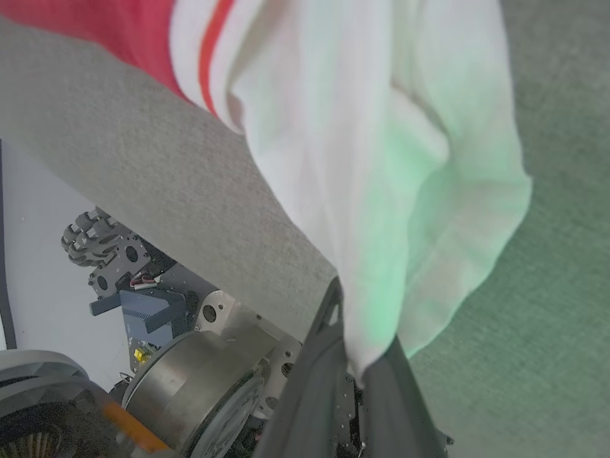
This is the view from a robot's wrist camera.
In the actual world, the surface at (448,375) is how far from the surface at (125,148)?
6.5 inches or so.
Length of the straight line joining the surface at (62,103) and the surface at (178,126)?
Approximately 3.0 inches.
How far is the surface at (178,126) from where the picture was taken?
The camera is 5.0 inches from the surface at (178,126).
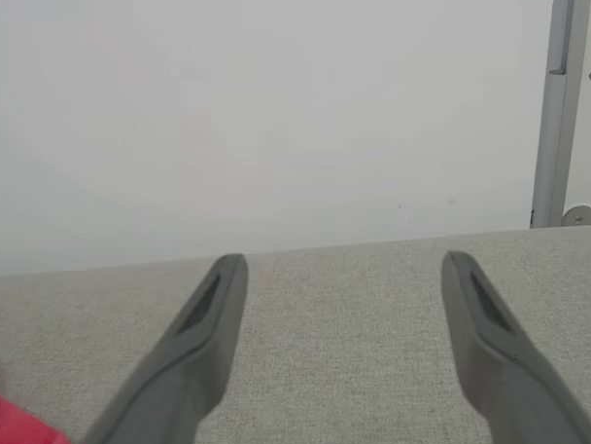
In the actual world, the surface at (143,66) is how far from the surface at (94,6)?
2.9 inches or so.
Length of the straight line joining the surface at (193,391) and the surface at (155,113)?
Approximately 19.7 inches.
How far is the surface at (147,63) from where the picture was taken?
The camera is 20.4 inches from the surface at (147,63).
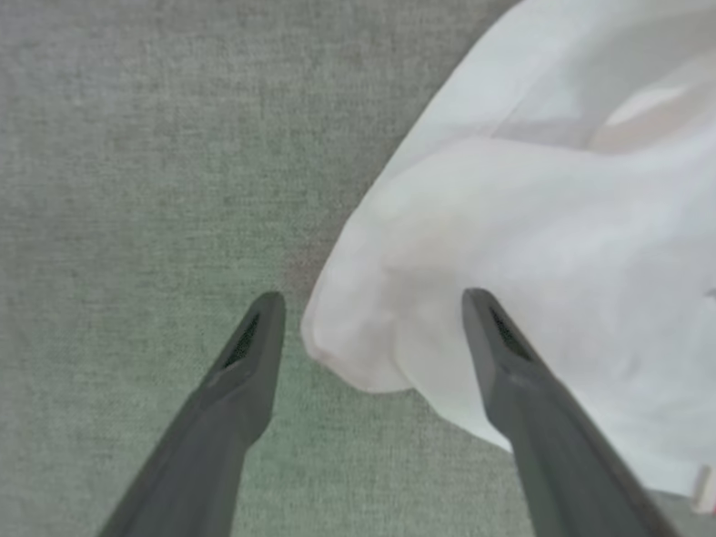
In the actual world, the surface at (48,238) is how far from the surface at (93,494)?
3.5 inches or so.
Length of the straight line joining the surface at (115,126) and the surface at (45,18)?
Approximately 1.6 inches.
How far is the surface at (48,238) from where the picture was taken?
The camera is 5.6 inches from the surface at (48,238).
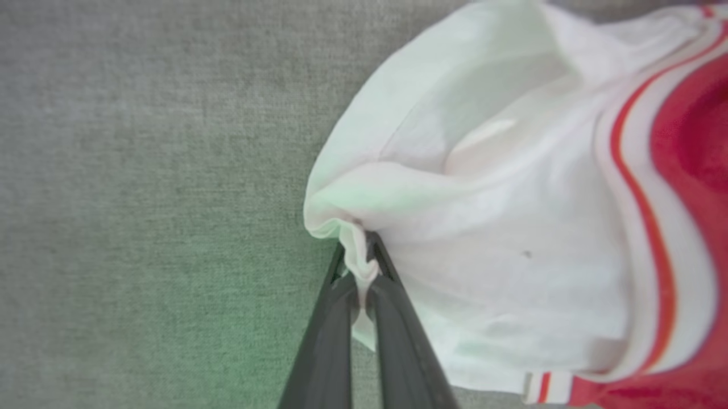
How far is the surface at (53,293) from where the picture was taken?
The camera is 3.9 inches from the surface at (53,293).
